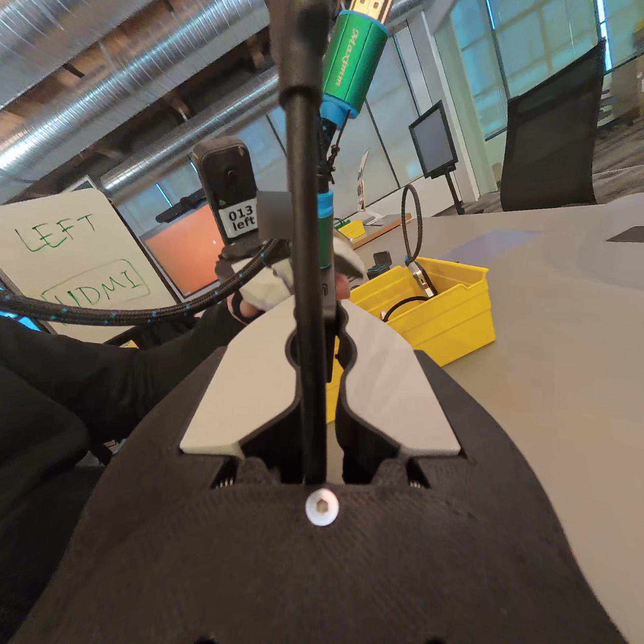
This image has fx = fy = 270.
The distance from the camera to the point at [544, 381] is 274 millimeters.
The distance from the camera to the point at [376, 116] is 4468 millimeters.
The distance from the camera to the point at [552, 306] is 367 millimeters.
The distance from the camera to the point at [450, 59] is 3992 millimeters.
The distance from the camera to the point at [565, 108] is 899 millimeters.
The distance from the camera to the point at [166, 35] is 2326 millimeters.
